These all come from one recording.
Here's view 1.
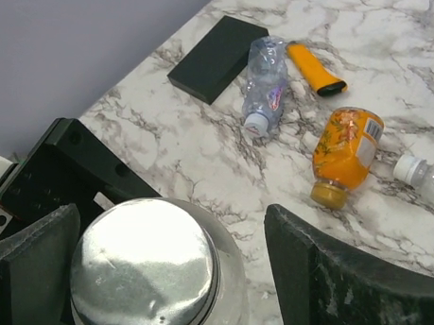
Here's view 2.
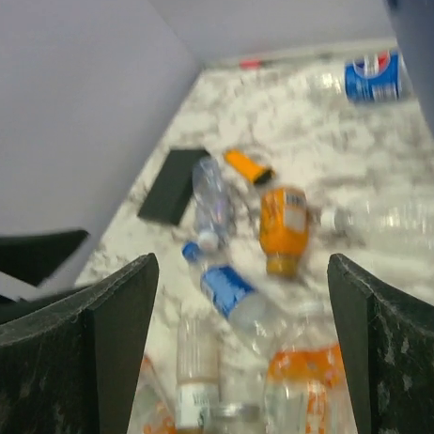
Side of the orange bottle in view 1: right.
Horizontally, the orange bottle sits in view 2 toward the right.
